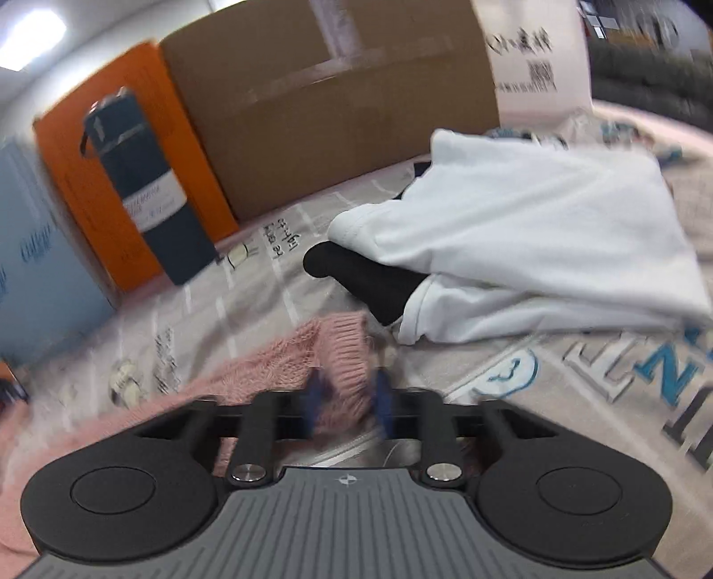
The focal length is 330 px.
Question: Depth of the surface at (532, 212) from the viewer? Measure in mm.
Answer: 177 millimeters

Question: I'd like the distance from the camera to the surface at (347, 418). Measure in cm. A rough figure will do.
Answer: 13 centimeters

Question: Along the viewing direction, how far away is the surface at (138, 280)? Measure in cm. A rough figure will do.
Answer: 40 centimeters

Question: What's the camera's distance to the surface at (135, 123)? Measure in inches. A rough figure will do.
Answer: 10 inches

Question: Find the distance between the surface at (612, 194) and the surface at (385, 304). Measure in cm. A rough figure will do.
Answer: 17 centimeters

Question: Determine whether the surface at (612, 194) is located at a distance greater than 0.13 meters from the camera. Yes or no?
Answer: yes

